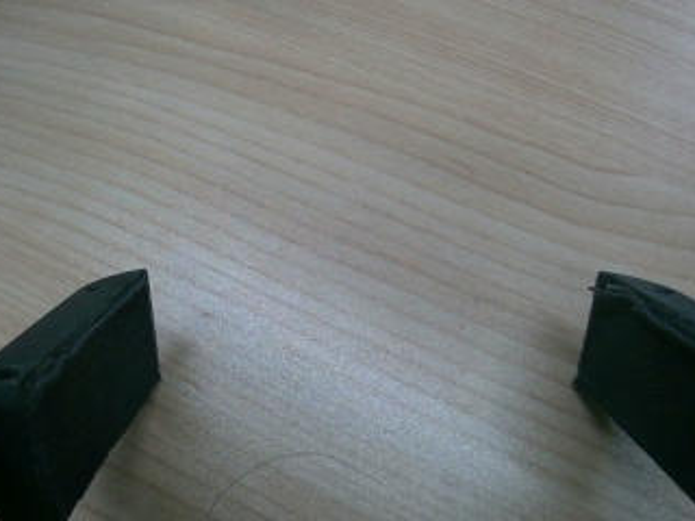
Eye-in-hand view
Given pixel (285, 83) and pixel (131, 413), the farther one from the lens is pixel (285, 83).
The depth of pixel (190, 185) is 11.8 centimeters.
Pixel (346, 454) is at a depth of 9.1 centimeters.
